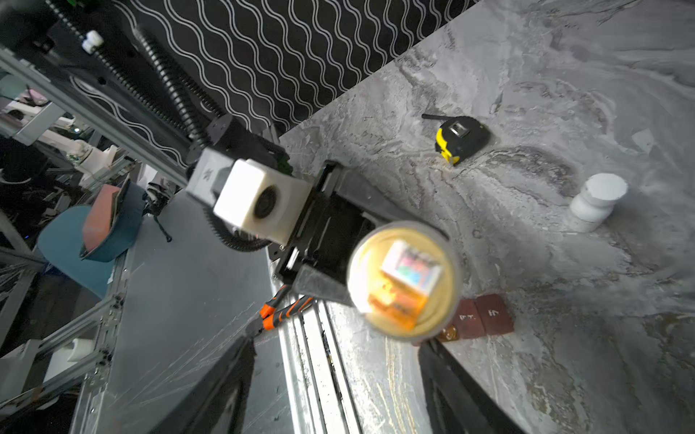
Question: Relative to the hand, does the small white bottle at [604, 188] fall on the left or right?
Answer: Right, no doubt.

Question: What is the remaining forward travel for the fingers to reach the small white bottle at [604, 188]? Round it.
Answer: 17 cm along the approach axis.

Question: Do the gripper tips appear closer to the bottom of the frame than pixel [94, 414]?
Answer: No.

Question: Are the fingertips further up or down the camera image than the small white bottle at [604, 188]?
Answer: The fingertips are further down in the camera image.

